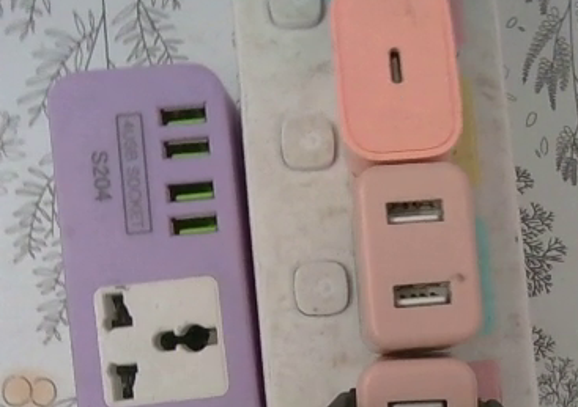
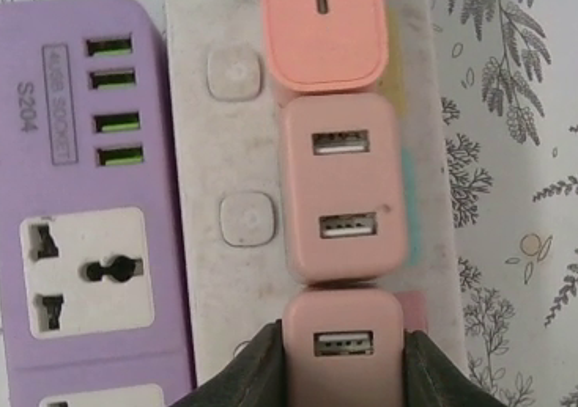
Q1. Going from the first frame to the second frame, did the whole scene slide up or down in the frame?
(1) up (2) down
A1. 1

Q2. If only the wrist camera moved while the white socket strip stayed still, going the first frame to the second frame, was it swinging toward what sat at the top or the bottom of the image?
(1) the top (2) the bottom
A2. 2

